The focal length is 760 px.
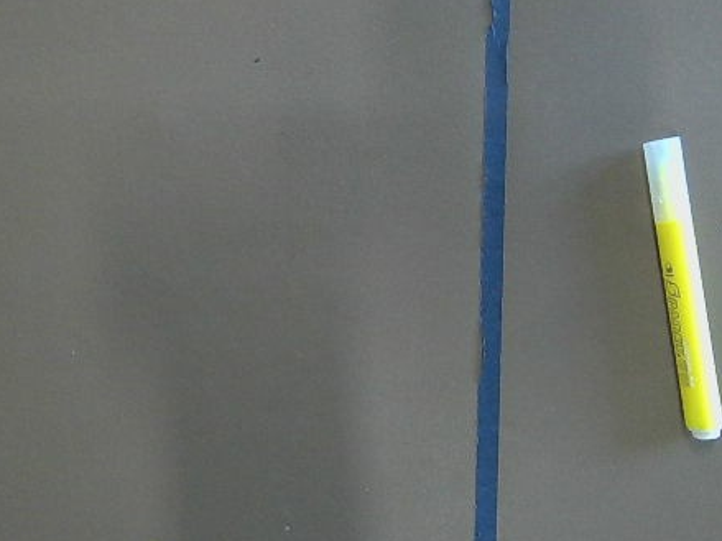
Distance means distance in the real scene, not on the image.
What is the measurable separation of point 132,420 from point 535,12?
26.5 cm

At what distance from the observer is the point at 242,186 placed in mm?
354

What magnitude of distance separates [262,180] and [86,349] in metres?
0.12

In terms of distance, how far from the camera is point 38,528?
37.5 centimetres

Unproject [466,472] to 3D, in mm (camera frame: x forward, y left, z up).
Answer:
(351, -49, -94)

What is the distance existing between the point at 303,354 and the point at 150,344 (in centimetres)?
7.3

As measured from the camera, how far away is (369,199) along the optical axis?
13.71 inches

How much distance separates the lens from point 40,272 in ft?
1.20

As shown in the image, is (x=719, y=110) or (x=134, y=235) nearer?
(x=719, y=110)

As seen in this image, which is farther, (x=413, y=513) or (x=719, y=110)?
(x=413, y=513)

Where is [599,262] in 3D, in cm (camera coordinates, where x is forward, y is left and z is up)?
(33.9, -10.7, 0.4)

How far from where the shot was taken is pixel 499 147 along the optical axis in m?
0.34

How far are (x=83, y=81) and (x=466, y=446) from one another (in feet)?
0.81

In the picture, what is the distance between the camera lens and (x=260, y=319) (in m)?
0.36

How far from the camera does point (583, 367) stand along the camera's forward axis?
34.2 cm

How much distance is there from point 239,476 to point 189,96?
0.588ft

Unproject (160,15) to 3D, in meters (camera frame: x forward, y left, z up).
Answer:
(0.353, 0.092, 0.117)

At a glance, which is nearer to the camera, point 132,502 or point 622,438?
point 622,438

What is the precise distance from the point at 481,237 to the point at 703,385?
0.384 feet

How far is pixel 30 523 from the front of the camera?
0.38 m

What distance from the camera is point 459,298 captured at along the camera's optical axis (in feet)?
1.14
